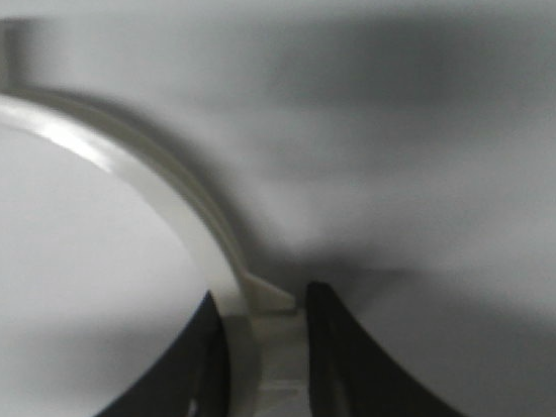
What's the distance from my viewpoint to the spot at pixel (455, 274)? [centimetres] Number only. 12.4
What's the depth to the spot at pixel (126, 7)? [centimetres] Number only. 11.2
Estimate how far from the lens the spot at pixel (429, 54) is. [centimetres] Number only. 11.3
